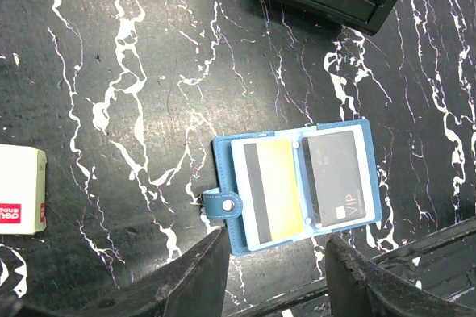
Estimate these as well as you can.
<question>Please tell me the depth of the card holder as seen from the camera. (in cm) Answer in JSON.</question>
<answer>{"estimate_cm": 27.1}</answer>
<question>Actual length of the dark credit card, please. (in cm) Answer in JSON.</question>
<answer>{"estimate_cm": 8.4}</answer>
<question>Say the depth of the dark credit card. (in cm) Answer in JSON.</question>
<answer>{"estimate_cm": 32.7}</answer>
